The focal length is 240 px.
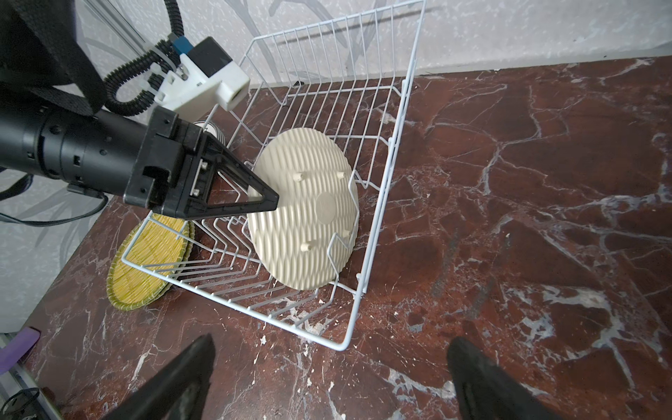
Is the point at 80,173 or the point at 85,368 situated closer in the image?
the point at 80,173

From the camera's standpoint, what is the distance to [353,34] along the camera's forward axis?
0.468 meters

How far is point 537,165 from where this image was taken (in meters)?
0.309

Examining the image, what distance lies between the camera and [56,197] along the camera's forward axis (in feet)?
1.915

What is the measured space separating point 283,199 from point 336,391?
216mm

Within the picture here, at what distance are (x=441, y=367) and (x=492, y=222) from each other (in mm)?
172

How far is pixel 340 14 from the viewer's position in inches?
17.71

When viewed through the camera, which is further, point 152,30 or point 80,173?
point 152,30

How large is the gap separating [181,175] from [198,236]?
1.052 feet

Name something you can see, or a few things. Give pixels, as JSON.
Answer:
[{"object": "white wire dish rack", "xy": [254, 312]}, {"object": "yellow woven plate", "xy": [149, 265]}]

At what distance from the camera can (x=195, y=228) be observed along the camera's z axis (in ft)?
1.542

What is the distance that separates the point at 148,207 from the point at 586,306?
1.309 feet

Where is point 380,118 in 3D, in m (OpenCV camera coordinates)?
(0.095, -0.158, 0.432)

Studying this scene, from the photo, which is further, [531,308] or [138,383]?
[138,383]

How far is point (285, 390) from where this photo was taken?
292 millimetres

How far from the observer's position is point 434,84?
0.425 meters

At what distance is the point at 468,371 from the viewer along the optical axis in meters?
0.080

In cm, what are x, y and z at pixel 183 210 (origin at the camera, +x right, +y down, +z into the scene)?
(-10.7, -0.1, 17.5)
